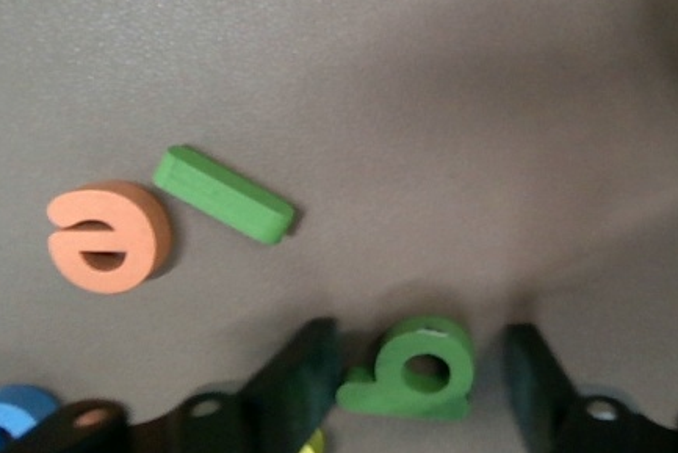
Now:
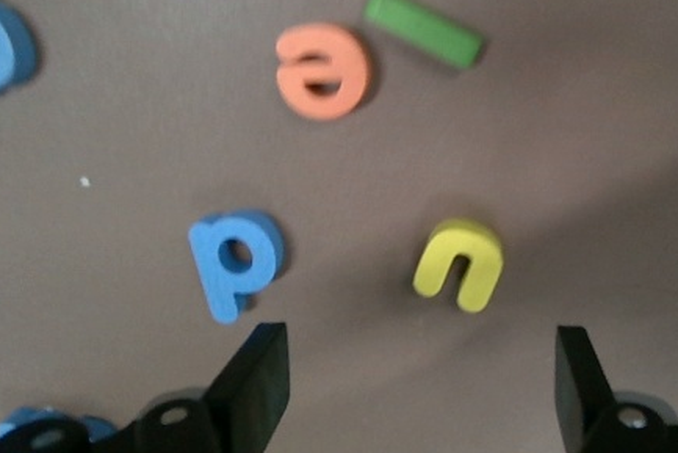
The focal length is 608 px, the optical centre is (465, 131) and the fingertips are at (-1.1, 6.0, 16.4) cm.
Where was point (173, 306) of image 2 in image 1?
out of view
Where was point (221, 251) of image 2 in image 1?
out of view
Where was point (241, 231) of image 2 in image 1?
[5, 417]
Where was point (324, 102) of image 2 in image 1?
[108, 274]
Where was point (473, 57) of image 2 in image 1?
[284, 229]
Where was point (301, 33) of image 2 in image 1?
[76, 199]
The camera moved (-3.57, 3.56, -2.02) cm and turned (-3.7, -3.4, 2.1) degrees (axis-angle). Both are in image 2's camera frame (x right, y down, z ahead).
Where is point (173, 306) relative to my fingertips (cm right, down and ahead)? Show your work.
In image 1: out of view, so can't triangulate
Depth ≈ 19.4 cm
Right of the camera = (x - centre x) · depth / focal length = (173 - 465) · 19.4 / 608 = -9.3 cm
Down from the camera = (y - centre y) · depth / focal length = (306 - 131) · 19.4 / 608 = 5.6 cm
Offset = (right, down, depth) - fingertips = (-9.3, 5.6, 19.4) - (-1.1, 6.0, 16.4) = (-8.2, -0.4, 3.0) cm
If I closed now, would that point be between the fingertips? no
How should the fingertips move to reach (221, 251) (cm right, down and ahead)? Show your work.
In image 1: out of view, so can't triangulate
Depth ≈ 18.1 cm
Right of the camera = (x - centre x) · depth / focal length = (221 - 465) · 18.1 / 608 = -7.3 cm
Down from the camera = (y - centre y) · depth / focal length = (251 - 131) · 18.1 / 608 = 3.6 cm
Offset = (right, down, depth) - fingertips = (-7.3, 3.6, 18.1) - (-1.1, 6.0, 16.4) = (-6.2, -2.4, 1.7) cm
If I closed now, would that point be between the fingertips? no
